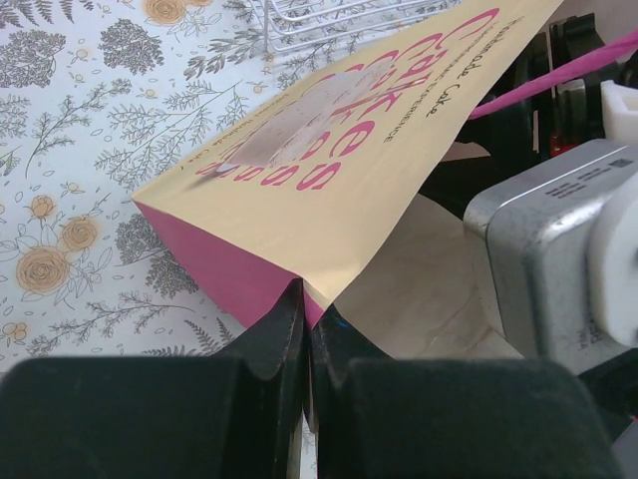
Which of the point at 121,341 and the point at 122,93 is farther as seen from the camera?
the point at 122,93

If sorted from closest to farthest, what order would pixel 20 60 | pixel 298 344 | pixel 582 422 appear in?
pixel 582 422, pixel 298 344, pixel 20 60

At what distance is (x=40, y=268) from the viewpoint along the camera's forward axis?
1.073ft

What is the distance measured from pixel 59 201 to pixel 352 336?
0.35 metres

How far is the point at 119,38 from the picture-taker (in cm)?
38.6

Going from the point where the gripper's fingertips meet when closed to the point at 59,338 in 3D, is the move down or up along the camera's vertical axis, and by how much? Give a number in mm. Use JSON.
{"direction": "down", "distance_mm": 61}

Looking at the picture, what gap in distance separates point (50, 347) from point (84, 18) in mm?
314

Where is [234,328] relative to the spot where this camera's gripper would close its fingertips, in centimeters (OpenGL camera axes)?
(-6.9, -6.0, -20.9)

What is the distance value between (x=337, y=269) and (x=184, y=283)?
0.28 m

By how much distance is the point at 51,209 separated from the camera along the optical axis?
339 millimetres

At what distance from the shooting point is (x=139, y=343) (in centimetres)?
33.5

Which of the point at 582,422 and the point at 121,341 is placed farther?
the point at 121,341

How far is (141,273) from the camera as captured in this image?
346 millimetres

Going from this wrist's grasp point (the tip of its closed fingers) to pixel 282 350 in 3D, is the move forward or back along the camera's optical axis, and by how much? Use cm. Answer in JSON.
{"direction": "back", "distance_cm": 6.8}

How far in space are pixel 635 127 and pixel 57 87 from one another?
0.43 meters

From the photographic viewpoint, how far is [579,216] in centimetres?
9.3

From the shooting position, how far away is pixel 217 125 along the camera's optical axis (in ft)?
1.29

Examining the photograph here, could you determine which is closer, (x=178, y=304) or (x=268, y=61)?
(x=178, y=304)

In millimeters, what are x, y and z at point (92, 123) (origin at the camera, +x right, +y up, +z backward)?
(-205, 112, -362)

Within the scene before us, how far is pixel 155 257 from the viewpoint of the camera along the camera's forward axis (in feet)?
1.16

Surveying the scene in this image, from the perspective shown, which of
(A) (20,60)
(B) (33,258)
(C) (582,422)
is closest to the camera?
(C) (582,422)

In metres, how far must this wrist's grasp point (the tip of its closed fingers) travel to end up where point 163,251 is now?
0.24

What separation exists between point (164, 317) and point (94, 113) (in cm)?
20.3

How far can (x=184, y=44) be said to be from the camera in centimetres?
40.2

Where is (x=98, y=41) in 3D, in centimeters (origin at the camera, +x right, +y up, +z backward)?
(-20.9, 19.8, -38.0)

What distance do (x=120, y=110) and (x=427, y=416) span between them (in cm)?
41.6

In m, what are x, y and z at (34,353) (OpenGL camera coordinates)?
(-0.225, -0.090, -0.313)
